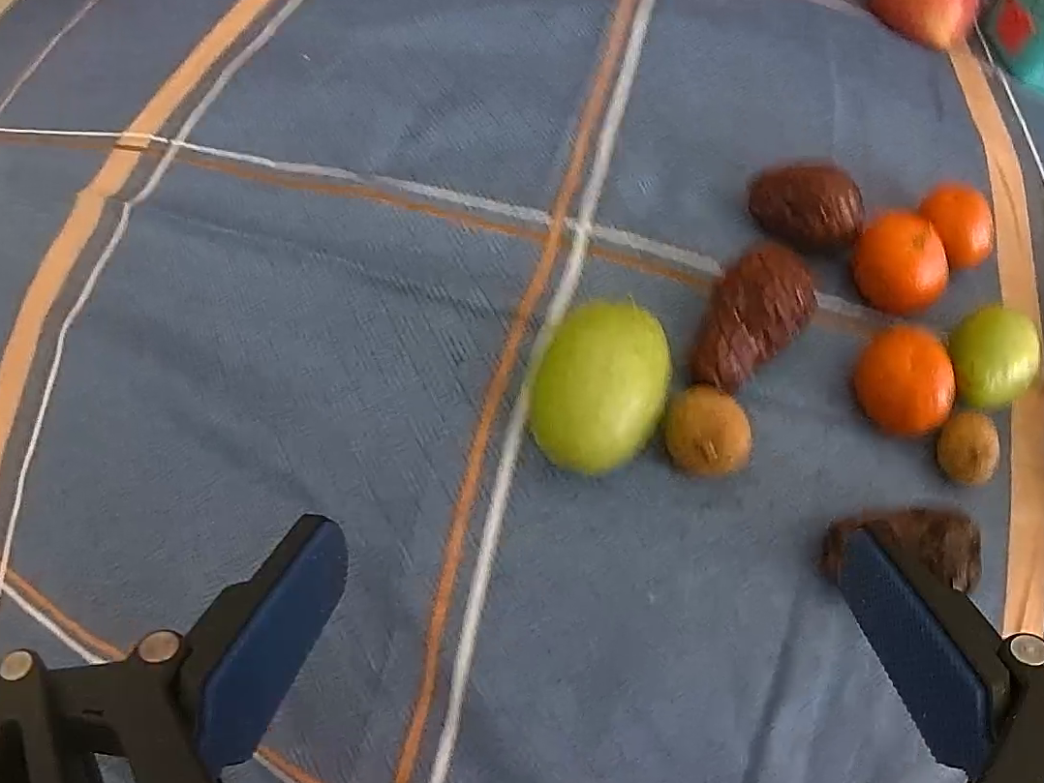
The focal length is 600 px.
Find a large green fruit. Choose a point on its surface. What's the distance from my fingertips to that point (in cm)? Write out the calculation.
Where the fingertips would meet: at (586, 498), depth ~ 13.1 cm
Large green fruit: at (600, 386), depth ~ 15.4 cm
Ahead = object depth - fingertip depth = 15.4 - 13.1 = 2.3 cm
Right of the fingertips ~ 0.4 cm
Down from the fingertips ~ -2.4 cm
Straight-line distance = sqrt(ahead**2 + right**2 + down**2) = sqrt(2.3**2 + 0.4**2 + (-2.4)**2) = 3.3 cm
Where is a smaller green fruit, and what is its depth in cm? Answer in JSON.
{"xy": [996, 355], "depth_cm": 17.0}
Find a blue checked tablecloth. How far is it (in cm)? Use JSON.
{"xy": [269, 285], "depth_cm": 19.2}
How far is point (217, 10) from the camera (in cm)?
26.2
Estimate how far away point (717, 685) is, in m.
0.151
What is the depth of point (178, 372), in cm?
17.5
